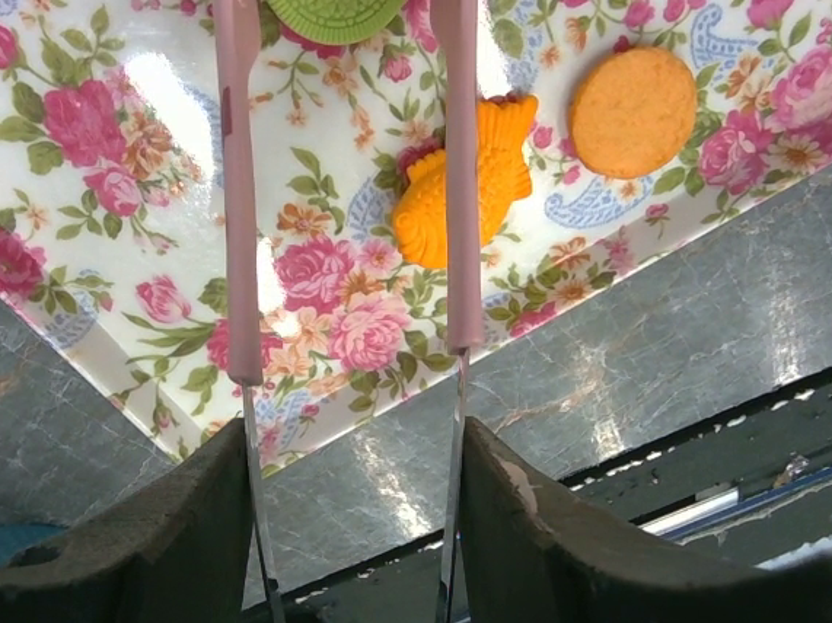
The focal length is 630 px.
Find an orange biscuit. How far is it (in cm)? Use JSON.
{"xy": [633, 105], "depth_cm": 20.3}
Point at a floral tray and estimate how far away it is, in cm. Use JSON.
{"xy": [19, 109], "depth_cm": 18.7}
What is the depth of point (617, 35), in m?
0.197
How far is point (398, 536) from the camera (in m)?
0.309
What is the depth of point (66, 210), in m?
0.204
